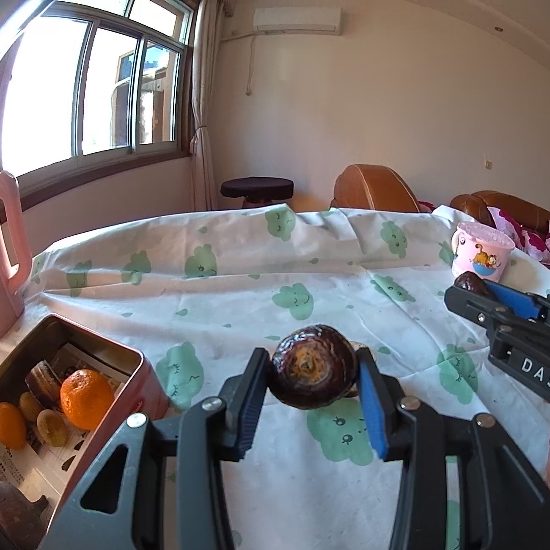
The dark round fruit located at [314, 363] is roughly 4.1 centimeters across.
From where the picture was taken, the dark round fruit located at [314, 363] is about 10.5 centimeters away.
